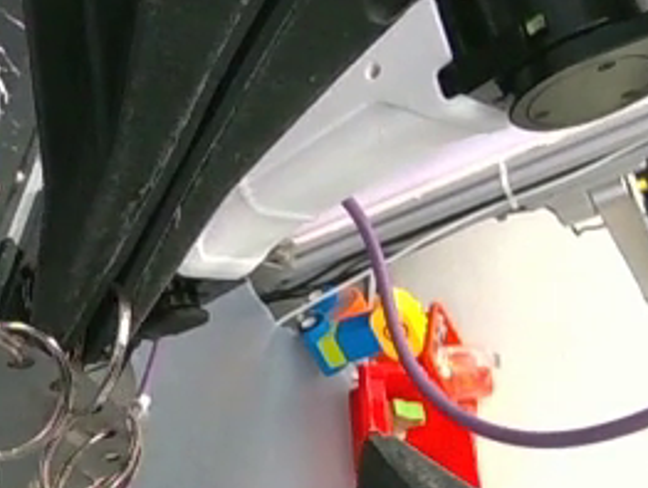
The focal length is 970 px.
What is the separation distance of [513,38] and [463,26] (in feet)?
0.098

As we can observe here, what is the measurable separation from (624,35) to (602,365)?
262.2 centimetres

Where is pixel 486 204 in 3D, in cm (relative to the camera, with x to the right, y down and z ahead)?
(13.8, -3.3, 89.2)

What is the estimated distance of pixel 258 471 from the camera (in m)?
0.803

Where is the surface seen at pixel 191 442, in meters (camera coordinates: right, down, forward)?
(-0.101, 0.151, 0.727)

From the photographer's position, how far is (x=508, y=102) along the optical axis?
407 millimetres

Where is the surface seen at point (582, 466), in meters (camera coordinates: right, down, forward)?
(0.687, 0.604, 2.710)

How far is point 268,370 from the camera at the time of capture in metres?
0.891

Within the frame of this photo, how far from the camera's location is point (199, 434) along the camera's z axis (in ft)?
2.436

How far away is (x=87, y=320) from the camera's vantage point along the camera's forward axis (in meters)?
0.159

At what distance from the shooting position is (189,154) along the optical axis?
0.149m

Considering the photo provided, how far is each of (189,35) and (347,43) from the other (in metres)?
0.023

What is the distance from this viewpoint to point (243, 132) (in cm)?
14.8

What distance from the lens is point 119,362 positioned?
165mm

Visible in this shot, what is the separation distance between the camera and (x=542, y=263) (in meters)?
3.047

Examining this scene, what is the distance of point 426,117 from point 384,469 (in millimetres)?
310

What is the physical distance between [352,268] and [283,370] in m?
0.117

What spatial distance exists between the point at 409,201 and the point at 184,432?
12.41 inches
